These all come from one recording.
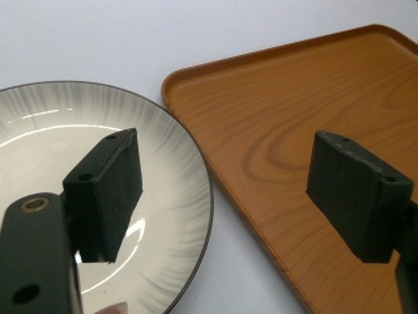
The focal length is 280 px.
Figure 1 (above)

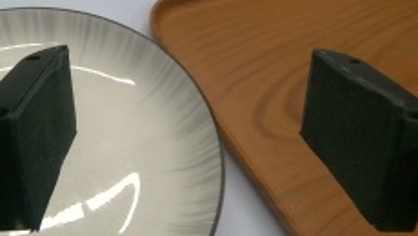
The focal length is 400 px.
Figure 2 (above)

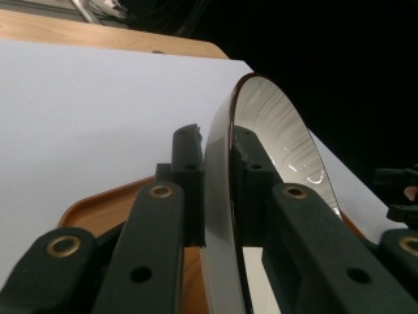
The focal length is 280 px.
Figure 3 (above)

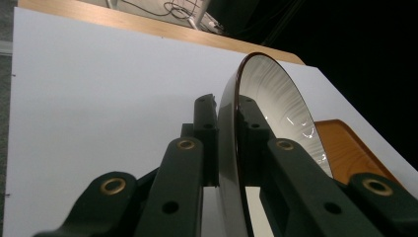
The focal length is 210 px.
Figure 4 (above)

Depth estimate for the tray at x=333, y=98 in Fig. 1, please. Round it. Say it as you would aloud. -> thirty centimetres
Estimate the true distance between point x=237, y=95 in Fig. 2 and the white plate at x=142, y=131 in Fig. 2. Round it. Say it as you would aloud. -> seven centimetres
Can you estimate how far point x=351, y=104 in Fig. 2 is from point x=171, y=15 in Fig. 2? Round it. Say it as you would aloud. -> twenty-one centimetres
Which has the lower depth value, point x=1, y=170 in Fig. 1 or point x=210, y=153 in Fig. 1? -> point x=1, y=170 in Fig. 1
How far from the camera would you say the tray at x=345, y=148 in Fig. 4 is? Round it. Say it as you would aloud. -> forty-five centimetres
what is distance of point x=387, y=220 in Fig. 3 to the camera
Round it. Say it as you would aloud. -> fifty-five centimetres
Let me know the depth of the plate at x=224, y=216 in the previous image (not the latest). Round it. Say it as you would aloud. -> eight centimetres
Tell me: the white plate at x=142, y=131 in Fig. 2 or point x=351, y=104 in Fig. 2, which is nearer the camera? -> point x=351, y=104 in Fig. 2
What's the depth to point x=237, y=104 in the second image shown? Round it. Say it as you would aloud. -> twenty-six centimetres
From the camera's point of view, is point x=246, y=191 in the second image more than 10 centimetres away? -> yes
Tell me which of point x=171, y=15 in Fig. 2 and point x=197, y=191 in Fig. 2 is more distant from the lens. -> point x=171, y=15 in Fig. 2
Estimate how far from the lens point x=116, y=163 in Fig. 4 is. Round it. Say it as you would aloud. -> twenty centimetres
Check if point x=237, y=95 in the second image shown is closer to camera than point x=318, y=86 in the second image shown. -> no
